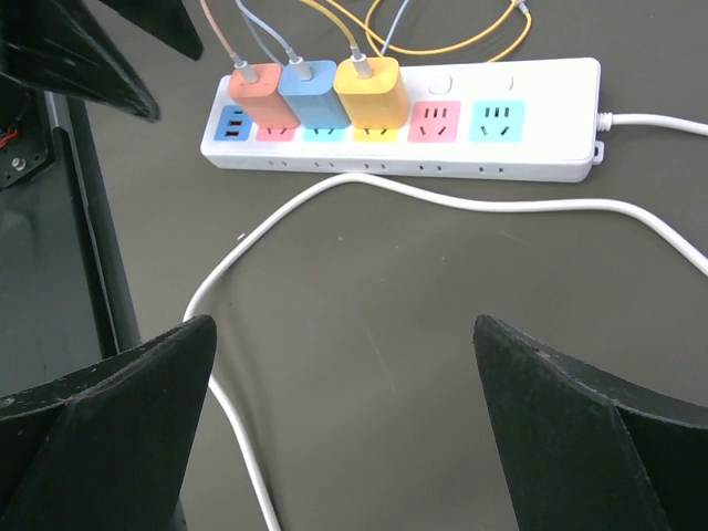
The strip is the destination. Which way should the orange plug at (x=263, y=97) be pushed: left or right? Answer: right
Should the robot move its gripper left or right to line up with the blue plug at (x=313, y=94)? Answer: left
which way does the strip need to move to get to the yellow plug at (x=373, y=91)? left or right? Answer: left
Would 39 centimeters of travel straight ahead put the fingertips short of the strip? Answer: no
